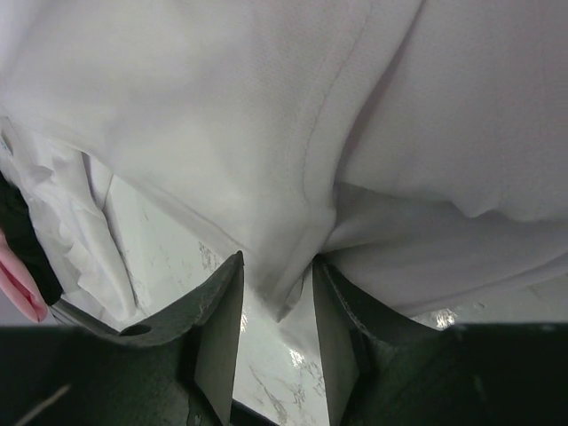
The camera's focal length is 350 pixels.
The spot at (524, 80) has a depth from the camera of 80mm.
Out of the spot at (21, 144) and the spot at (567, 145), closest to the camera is the spot at (567, 145).
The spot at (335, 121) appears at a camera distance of 102mm.
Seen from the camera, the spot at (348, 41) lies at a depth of 94mm.
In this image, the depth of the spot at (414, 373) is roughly 45mm.
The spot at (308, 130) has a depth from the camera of 111mm.
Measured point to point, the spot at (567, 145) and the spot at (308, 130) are 67mm apart.
